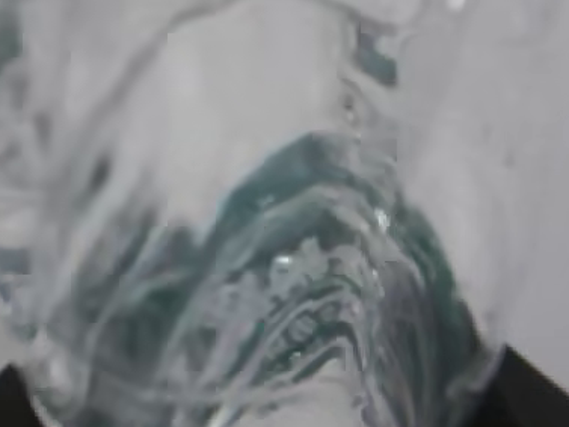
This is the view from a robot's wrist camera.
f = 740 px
Is it more than 50 millimetres from the camera to pixel x=515, y=411? Answer yes or no.
yes

Now find how far pixel x=515, y=411 is from pixel x=532, y=403. Use millimetres. Just the number.
3

Which is farther out, pixel x=553, y=308 or pixel x=542, y=423?
pixel x=553, y=308

Tell me if pixel x=532, y=403 is nearer to the camera than 100 millimetres. Answer yes or no.
yes

how far away is pixel x=498, y=387 from the camera in this shot
Use millimetres. Just the number.
89

How far away from the viewer does pixel x=527, y=400 sit (millimetres)? Just the number.
86

distance pixel x=542, y=423 and pixel x=11, y=388
Use millimetres. Just the number.
59

